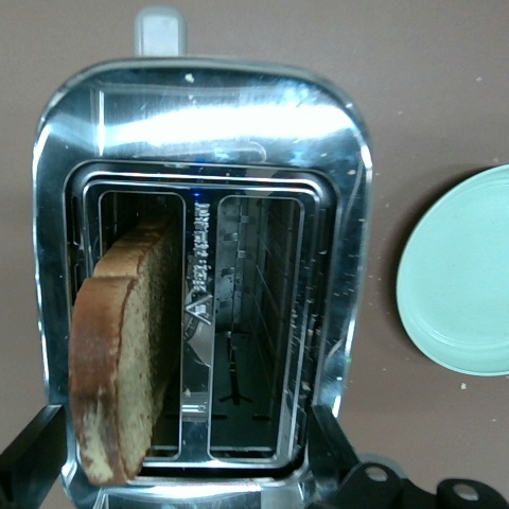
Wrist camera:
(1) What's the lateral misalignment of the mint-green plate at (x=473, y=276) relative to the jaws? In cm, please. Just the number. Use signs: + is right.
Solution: 25.0
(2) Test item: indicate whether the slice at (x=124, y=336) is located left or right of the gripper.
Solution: left
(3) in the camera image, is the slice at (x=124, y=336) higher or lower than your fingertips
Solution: higher
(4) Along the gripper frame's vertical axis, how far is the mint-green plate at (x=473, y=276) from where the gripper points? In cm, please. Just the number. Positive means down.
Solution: -2.8
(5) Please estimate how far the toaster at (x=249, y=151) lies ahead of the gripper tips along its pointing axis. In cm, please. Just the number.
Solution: 1.4
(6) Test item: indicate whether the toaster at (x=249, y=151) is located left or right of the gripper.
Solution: right
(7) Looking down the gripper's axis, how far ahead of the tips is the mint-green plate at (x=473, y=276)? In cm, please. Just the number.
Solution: 21.7
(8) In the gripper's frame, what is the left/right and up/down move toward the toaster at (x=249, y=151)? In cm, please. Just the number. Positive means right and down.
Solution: [2.5, -10.6]
